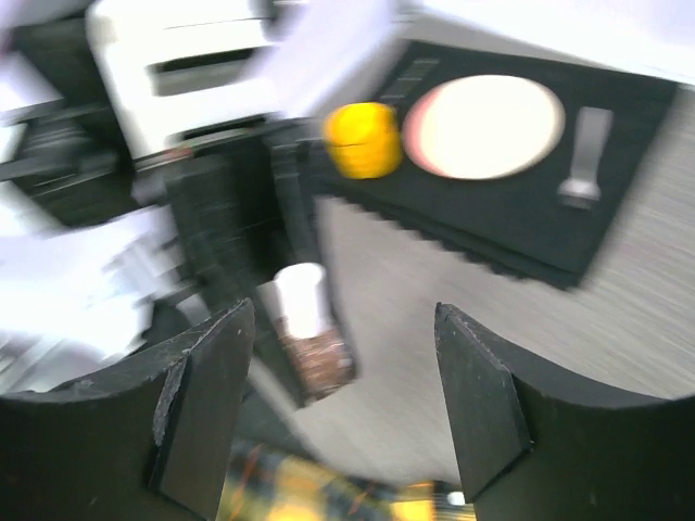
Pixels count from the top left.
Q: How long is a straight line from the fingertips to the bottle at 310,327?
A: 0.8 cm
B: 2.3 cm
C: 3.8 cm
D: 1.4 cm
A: C
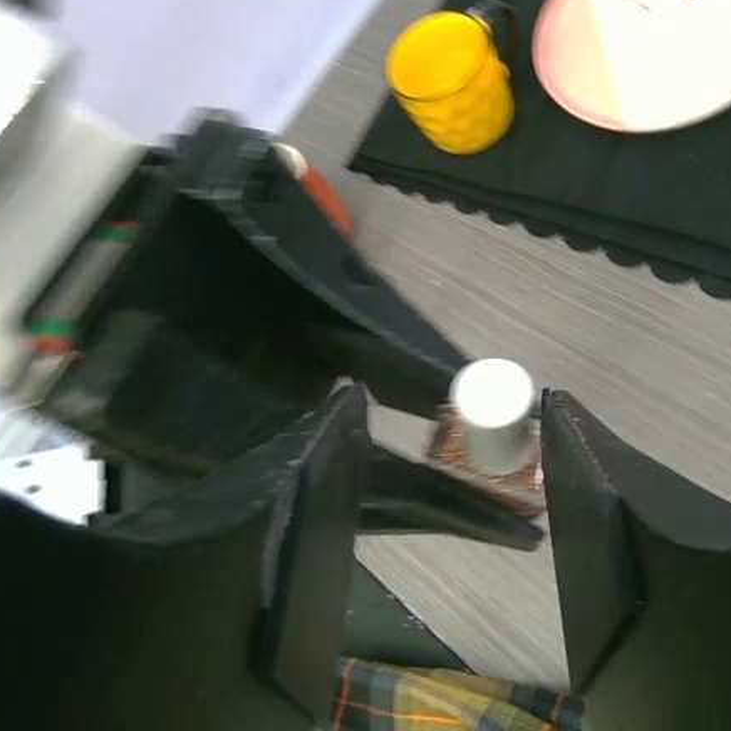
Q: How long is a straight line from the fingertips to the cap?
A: 1.8 cm
